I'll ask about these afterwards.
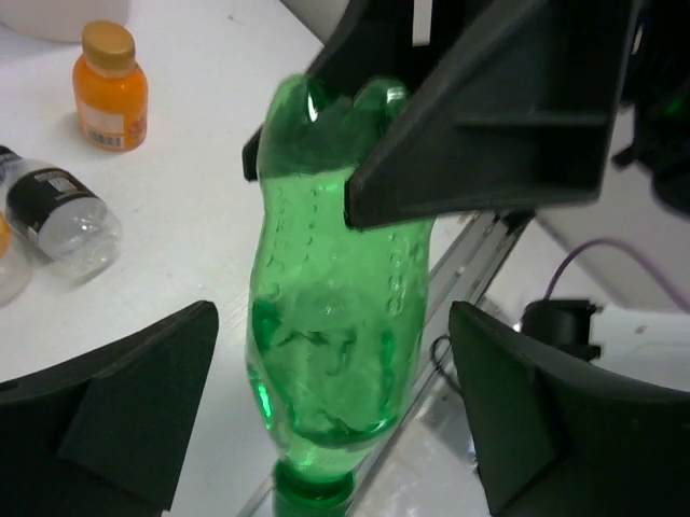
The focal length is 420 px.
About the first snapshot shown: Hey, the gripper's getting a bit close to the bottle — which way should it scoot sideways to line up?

Left.

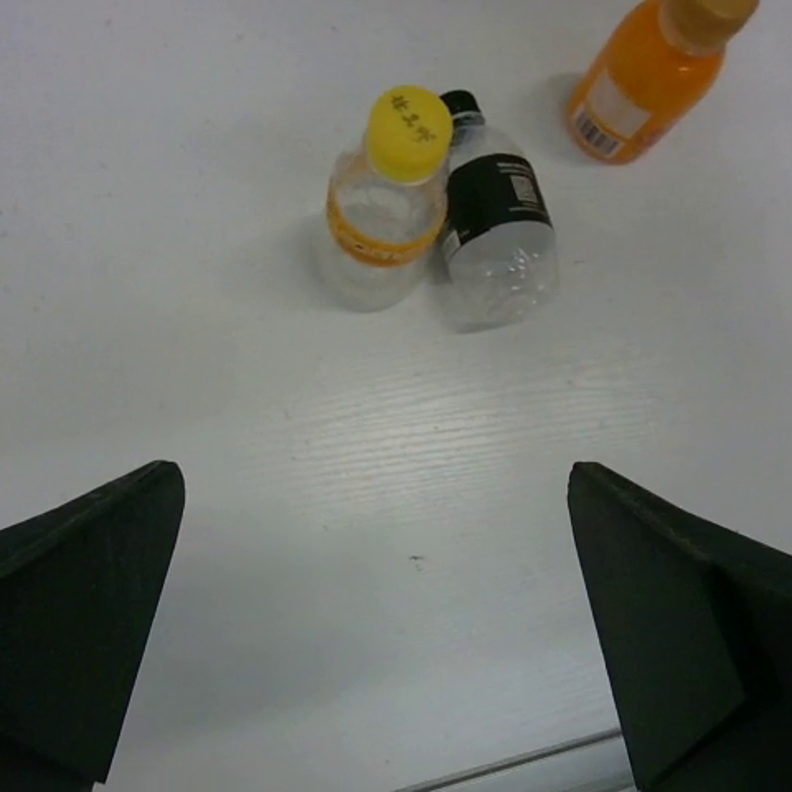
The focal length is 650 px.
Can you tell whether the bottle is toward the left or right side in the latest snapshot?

Right.

